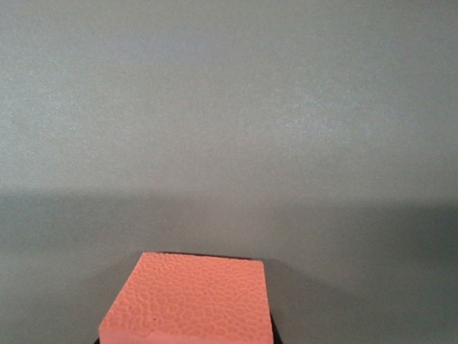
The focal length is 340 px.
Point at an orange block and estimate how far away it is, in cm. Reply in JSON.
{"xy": [185, 332], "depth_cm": 11.4}
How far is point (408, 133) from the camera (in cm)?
16.5
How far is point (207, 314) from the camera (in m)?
0.124
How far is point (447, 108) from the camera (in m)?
0.163
